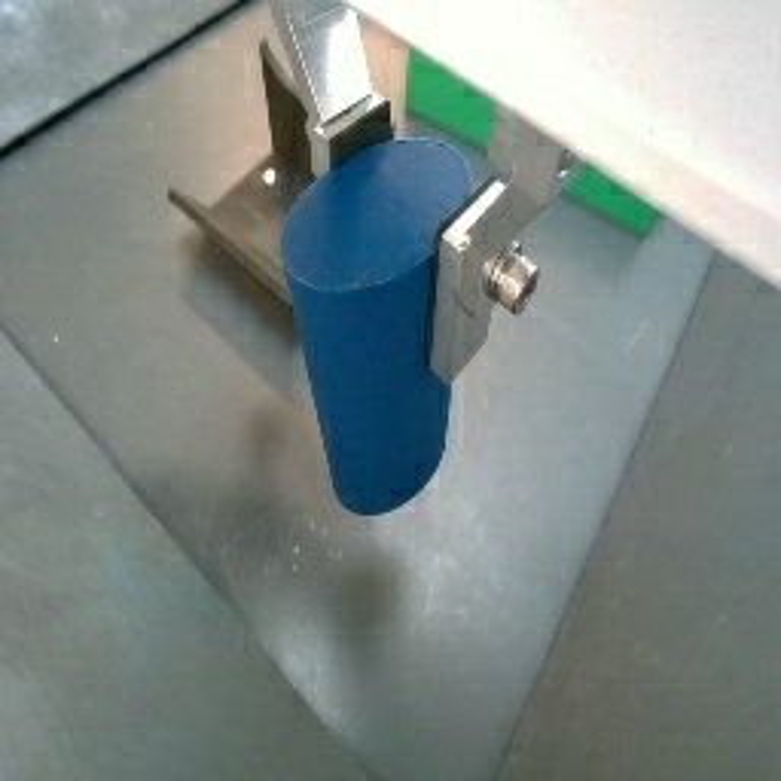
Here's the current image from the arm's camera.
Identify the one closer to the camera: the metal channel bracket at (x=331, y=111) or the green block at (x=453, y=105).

metal channel bracket

